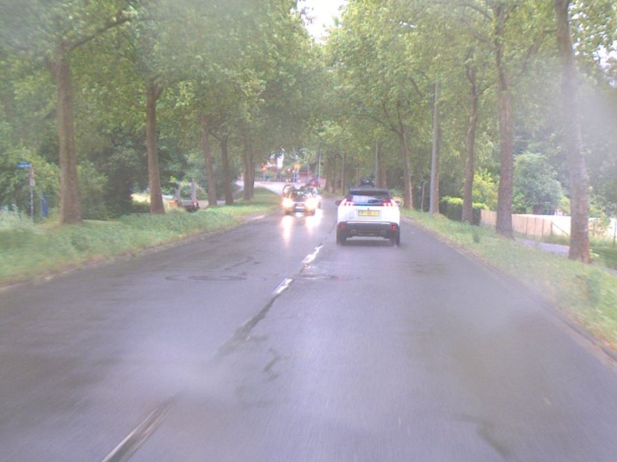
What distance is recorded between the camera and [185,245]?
30132 millimetres

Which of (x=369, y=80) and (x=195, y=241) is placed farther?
(x=369, y=80)

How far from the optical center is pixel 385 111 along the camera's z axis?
7895 centimetres

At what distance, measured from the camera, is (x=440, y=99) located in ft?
203

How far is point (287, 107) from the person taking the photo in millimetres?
70740

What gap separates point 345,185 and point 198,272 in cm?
1012

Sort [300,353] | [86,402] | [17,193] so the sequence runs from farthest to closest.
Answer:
[17,193], [300,353], [86,402]

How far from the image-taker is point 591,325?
40.1 feet

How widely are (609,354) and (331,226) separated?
19.0 metres

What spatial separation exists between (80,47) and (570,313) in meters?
24.1

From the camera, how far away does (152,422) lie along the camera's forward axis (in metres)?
7.29

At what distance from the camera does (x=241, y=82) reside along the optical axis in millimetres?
46130

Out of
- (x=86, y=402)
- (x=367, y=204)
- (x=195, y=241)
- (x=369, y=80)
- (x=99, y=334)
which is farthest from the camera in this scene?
(x=369, y=80)

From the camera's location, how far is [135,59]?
4353 centimetres

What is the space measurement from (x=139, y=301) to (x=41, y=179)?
48464mm

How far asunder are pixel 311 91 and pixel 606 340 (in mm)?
57794

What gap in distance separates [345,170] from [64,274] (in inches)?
469

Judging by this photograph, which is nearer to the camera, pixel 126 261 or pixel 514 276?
pixel 514 276

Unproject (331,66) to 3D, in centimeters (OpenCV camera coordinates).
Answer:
(139, -972, 6737)

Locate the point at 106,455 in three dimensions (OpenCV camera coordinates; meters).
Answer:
(-1.16, 1.24, 6.50)

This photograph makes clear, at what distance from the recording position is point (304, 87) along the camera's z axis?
67952 millimetres

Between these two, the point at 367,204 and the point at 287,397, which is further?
the point at 367,204

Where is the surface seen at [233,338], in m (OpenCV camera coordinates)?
(-0.76, 1.05, 11.31)
